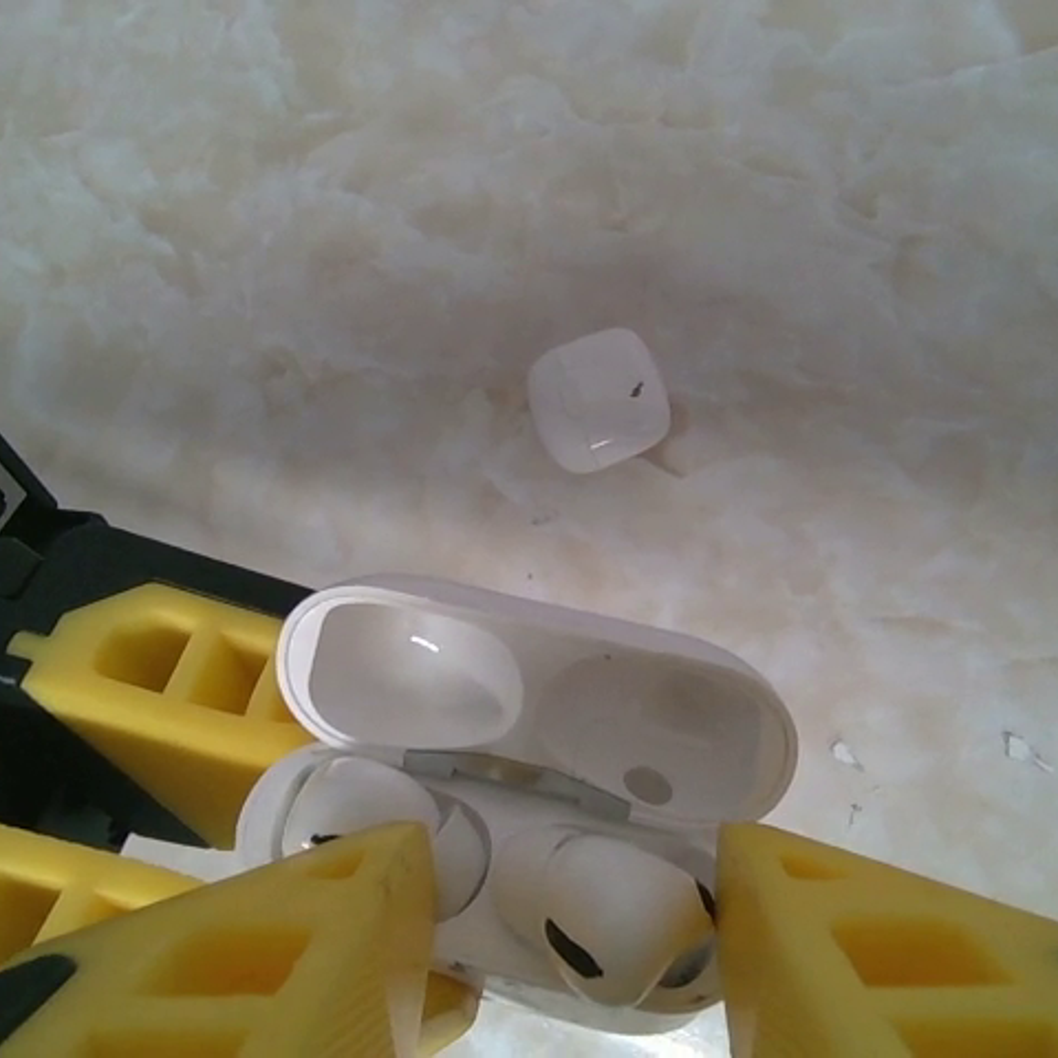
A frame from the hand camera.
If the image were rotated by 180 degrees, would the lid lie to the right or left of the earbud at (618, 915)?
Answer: Right.
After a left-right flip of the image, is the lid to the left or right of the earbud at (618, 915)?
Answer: Right.
